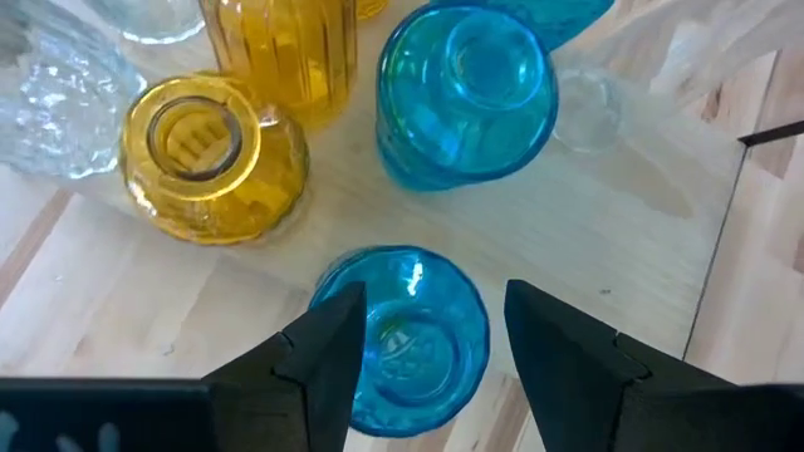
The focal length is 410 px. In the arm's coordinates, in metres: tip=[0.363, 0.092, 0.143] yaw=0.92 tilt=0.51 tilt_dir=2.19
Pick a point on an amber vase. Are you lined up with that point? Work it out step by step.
Amber vase: pixel (201, 158)
Going straight down, the gripper lands at: (434, 299)
Gap right in the image: about -0.067 m
Gap up in the image: about 0.040 m
Image right, in the arm's axes = (cos(yaw), sin(yaw)) = (cos(0.92), sin(0.92)) = (0.606, 0.796)
Image up, in the arm's axes = (-sin(yaw), cos(yaw)) = (-0.796, 0.606)
Move = gap right * image right + gap up * image up = -0.067 * (0.606, 0.796) + 0.040 * (-0.796, 0.606) = (-0.072, -0.029) m
New position = tip + move = (0.363, 0.092) + (-0.072, -0.029) = (0.291, 0.063) m
Length of the move = sqrt((-0.072)^2 + (-0.029)^2) = 0.078 m
Lined up (within 0.02 m)? 0.078 >= 0.02, so no
